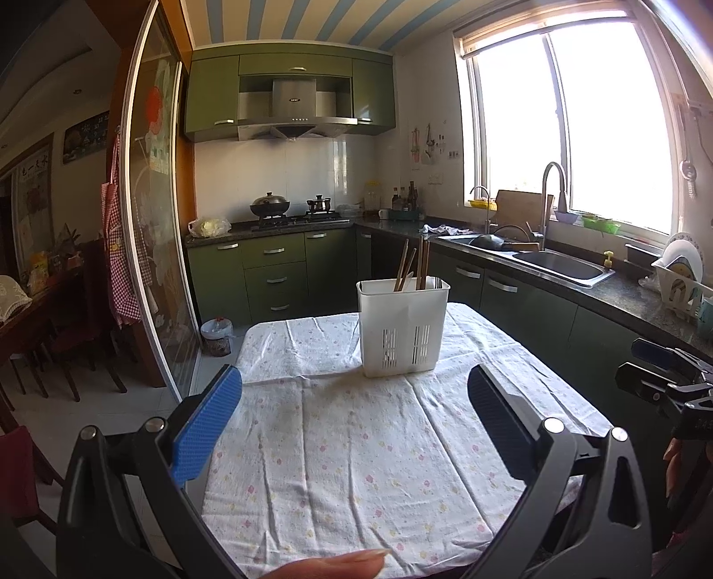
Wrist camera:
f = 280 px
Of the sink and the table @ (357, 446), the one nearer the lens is the table.
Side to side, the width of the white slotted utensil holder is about 138mm.
